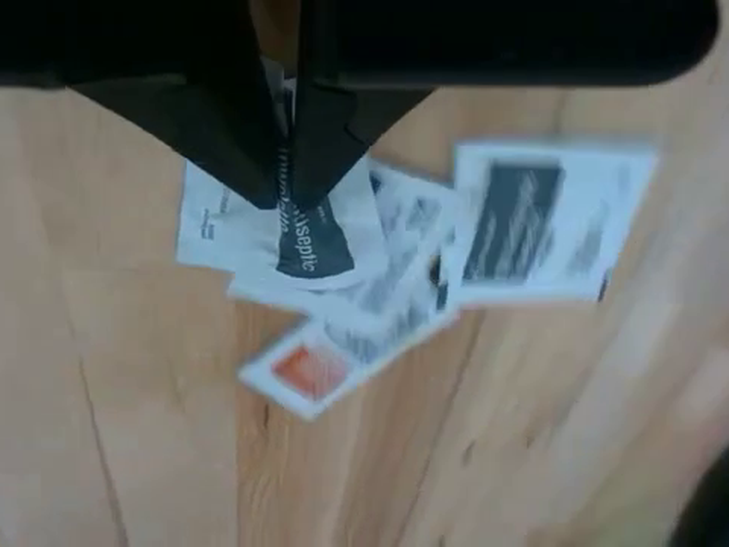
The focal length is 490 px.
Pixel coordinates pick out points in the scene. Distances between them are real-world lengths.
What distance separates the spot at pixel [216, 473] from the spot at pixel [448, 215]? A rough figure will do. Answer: 13cm.
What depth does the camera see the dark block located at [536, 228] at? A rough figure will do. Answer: 14cm.
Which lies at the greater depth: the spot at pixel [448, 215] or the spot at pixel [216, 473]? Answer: The spot at pixel [216, 473].
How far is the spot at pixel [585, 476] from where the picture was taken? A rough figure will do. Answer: 24cm.
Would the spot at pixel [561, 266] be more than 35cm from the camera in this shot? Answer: No.
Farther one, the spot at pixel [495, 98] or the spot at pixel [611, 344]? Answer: The spot at pixel [611, 344].
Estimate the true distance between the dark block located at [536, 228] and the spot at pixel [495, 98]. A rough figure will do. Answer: 4cm.
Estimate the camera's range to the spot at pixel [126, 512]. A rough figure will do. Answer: 18cm.
